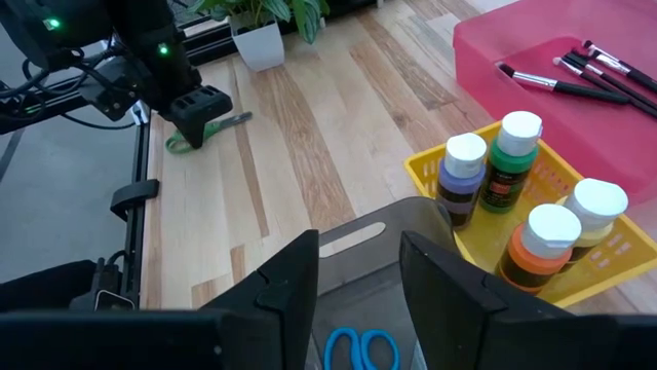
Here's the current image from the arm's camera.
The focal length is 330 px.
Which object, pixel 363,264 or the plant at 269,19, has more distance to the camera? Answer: the plant at 269,19
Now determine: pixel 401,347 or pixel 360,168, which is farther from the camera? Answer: pixel 360,168
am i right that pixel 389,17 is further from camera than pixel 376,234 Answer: yes
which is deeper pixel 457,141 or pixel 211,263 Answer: pixel 211,263
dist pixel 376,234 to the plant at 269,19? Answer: 0.364m
